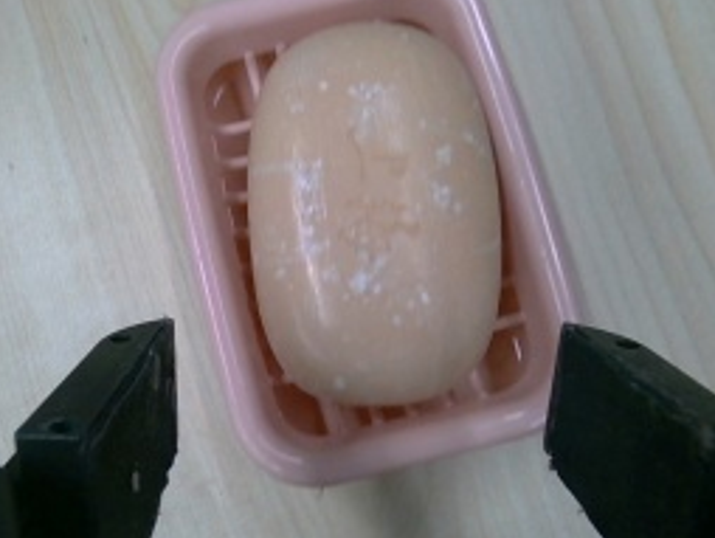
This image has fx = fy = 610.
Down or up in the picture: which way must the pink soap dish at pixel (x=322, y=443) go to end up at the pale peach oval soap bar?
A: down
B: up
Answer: B: up
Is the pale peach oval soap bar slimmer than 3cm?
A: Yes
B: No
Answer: B: No
